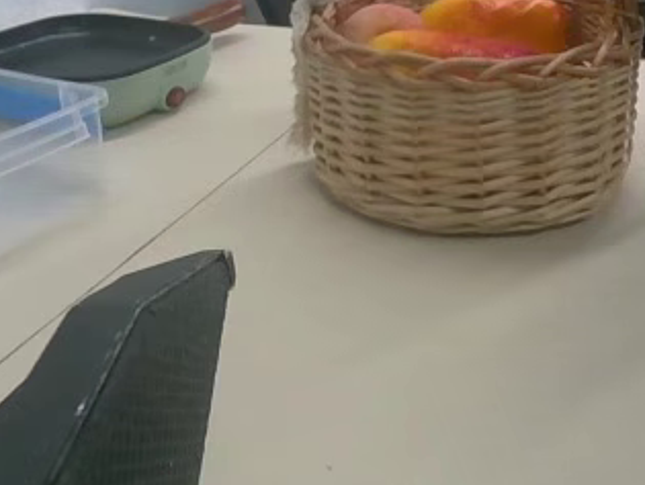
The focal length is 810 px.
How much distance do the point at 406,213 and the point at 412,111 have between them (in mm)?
58

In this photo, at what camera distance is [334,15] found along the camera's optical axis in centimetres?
47.0

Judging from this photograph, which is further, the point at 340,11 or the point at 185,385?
the point at 340,11

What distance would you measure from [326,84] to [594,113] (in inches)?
5.54

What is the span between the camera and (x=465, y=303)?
0.38m

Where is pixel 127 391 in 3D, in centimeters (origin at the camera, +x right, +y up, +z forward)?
(-1.6, -1.3, 7.2)

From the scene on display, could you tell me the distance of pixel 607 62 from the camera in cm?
38.6

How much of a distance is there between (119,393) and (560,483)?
0.24 m

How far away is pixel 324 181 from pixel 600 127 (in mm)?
161

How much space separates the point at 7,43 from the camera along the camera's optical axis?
0.73m

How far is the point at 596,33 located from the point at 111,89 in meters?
0.34

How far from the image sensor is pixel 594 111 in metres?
0.39

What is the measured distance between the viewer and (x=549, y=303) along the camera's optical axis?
0.37 meters

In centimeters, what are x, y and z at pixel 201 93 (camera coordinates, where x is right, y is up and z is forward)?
(-9.9, 12.6, 68.8)

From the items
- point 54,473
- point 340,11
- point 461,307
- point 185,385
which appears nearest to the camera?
point 54,473

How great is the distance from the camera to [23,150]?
1.560 feet

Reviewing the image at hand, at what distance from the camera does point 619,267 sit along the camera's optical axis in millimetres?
396

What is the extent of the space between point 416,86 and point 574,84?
0.08 metres

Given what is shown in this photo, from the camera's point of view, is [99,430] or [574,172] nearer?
[99,430]

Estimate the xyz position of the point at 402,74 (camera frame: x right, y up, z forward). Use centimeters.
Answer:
(3.9, 8.2, 38.9)

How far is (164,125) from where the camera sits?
0.61m

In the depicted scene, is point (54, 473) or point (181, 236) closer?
point (54, 473)

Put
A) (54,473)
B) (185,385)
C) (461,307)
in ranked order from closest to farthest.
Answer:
(54,473), (185,385), (461,307)
